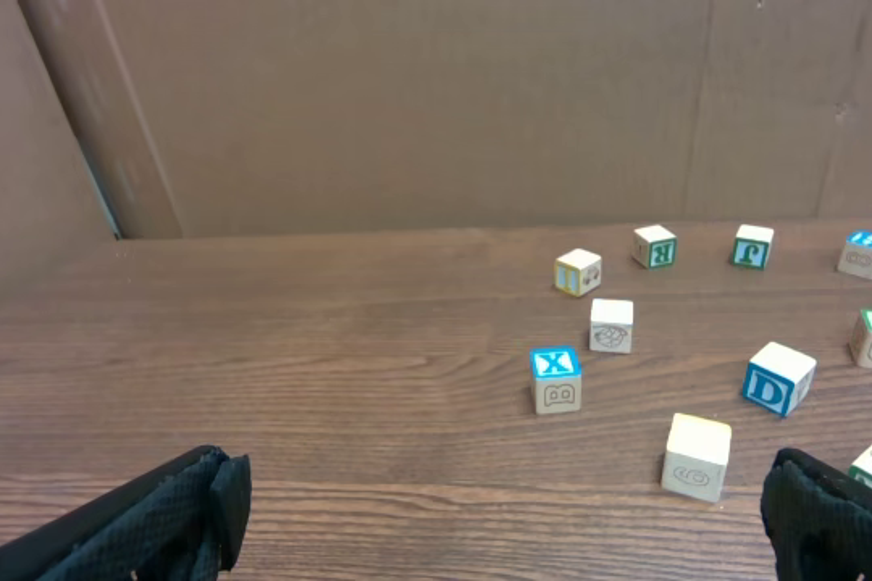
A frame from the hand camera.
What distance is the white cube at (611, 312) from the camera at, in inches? Roughly 15.2 in.
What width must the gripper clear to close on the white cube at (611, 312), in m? Roughly 0.030 m.
